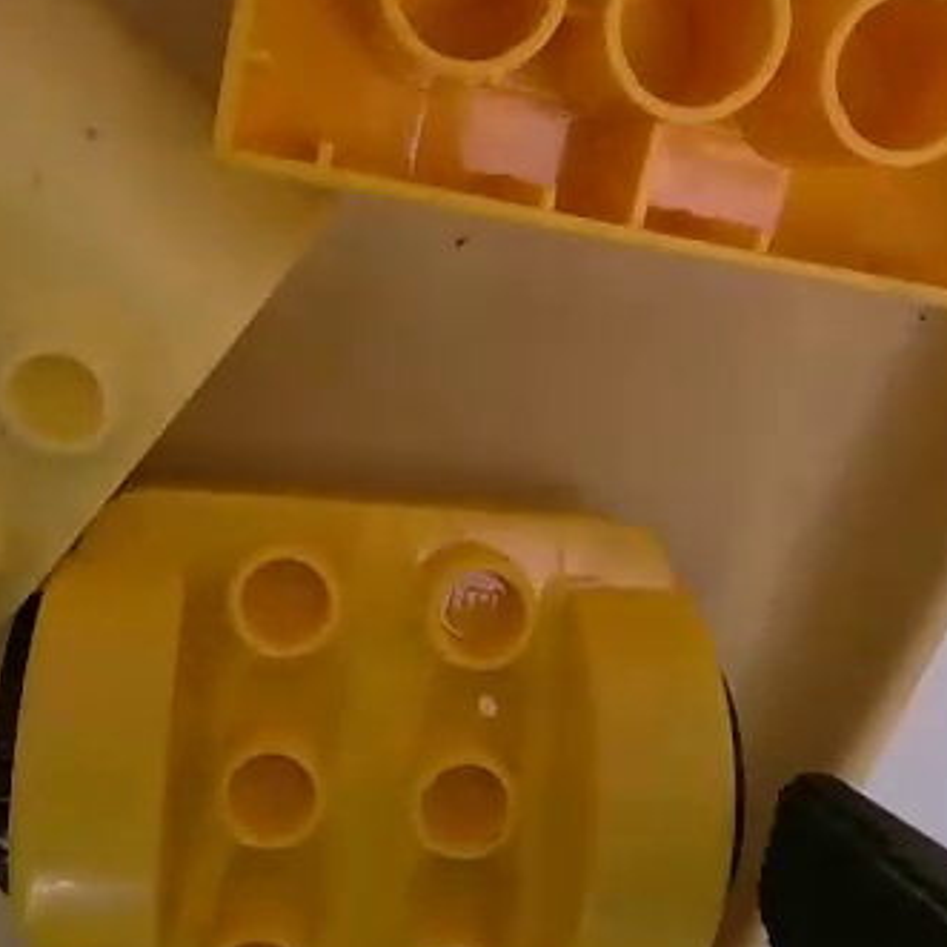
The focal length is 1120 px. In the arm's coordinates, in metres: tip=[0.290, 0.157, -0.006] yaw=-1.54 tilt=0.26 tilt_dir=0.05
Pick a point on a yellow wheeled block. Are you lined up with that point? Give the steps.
Yellow wheeled block: at (361, 725)
Spot straight below the gripper: (333, 851)
Error right in the image ≈ 0.002 m
Error up in the image ≈ 0.012 m
Image right, in the arm's axes = (cos(yaw), sin(yaw)) = (cos(-1.54), sin(-1.54)) = (0.031, -1.000)
Image up, in the arm's axes = (-sin(yaw), cos(yaw)) = (1.000, 0.031)
Move = error right × image right + error up × image up = 0.002 × (0.031, -1.000) + 0.012 × (1.000, 0.031) = (0.012, -0.002) m
Target = tip + move = (0.290, 0.157) + (0.012, -0.002) = (0.302, 0.155) m
Length of the move = √(0.012² + (-0.002)²) = 0.012 m
Lined up (within 0.02 m)? 0.012 < 0.02, so yes
